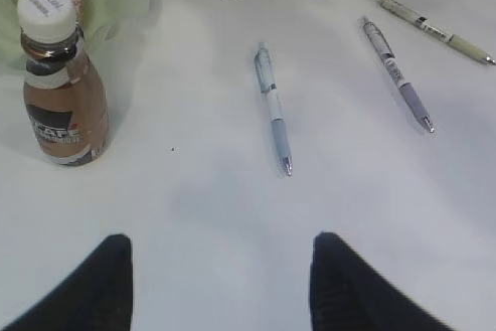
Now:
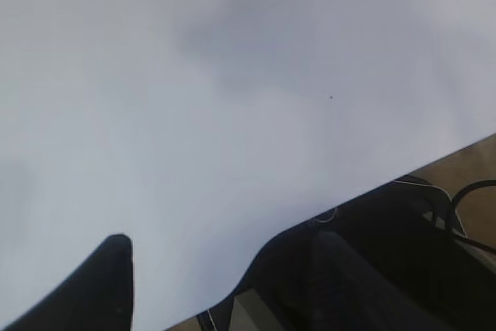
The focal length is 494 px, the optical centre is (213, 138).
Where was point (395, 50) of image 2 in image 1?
hidden
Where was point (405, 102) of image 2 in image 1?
out of view
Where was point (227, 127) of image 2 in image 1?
out of view
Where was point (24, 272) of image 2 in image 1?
out of view
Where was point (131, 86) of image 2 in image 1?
out of view
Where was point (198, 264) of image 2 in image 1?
out of view
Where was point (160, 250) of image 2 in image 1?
out of view
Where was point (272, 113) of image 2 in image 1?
out of view
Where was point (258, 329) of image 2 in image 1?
out of view
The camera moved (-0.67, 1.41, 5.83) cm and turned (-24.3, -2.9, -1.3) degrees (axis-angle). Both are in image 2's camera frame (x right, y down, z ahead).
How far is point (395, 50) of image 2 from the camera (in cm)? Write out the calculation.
In image 1: hidden, so can't triangulate
Estimated depth ≈ 34.7 cm
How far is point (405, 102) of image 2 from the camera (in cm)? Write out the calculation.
In image 1: out of view, so can't triangulate
Estimated depth ≈ 34.5 cm
